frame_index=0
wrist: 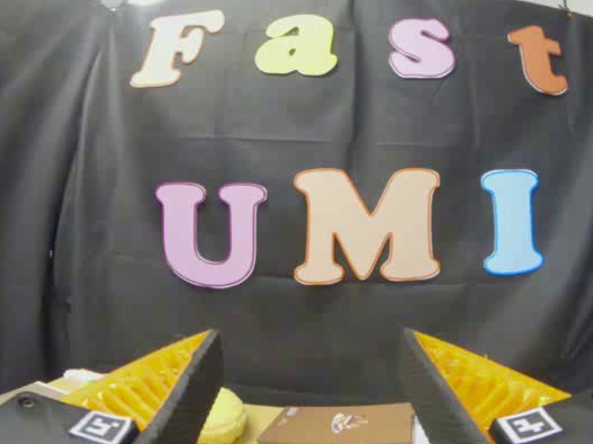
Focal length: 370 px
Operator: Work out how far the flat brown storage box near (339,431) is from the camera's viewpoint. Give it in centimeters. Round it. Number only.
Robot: 54
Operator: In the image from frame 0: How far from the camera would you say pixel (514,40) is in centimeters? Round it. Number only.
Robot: 86
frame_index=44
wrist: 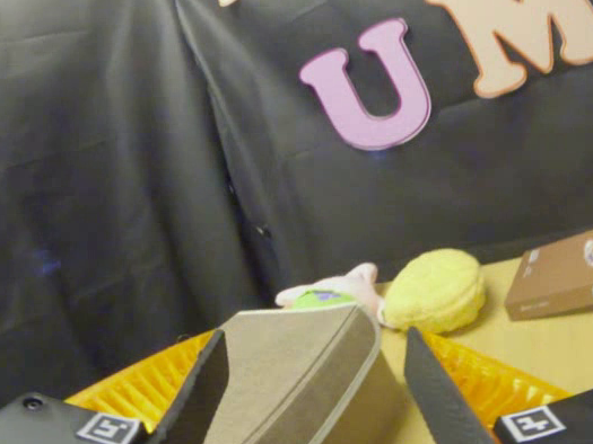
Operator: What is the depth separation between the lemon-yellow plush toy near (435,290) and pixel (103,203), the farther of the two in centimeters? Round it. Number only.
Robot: 35
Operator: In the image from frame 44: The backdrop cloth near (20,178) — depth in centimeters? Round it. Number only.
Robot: 70
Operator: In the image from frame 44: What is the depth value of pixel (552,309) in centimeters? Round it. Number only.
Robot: 39
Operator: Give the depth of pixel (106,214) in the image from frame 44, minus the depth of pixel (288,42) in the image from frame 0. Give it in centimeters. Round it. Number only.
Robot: -15
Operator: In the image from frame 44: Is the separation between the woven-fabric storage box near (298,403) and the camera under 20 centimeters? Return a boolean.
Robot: False
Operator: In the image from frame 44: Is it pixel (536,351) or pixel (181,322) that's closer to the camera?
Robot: pixel (536,351)
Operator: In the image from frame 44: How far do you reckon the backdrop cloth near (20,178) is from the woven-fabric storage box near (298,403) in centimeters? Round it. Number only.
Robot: 84
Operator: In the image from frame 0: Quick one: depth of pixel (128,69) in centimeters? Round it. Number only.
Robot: 106
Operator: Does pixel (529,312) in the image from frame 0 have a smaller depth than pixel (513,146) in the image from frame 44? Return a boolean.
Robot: False
